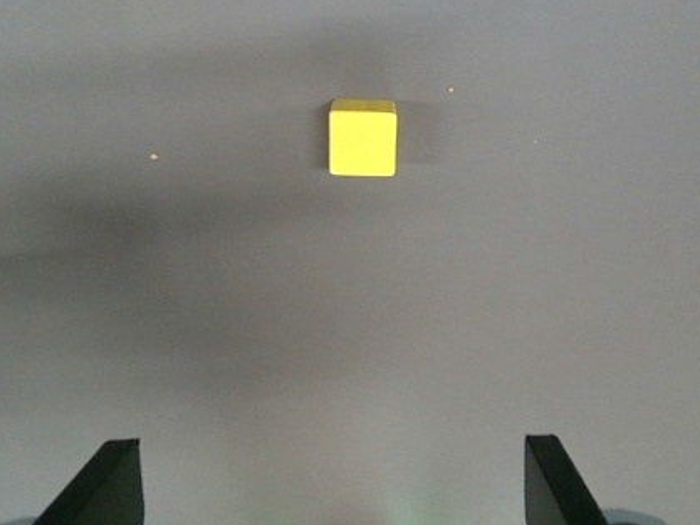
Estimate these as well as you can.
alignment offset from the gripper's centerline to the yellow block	right by 4 mm, up by 86 mm
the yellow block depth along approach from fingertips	333 mm
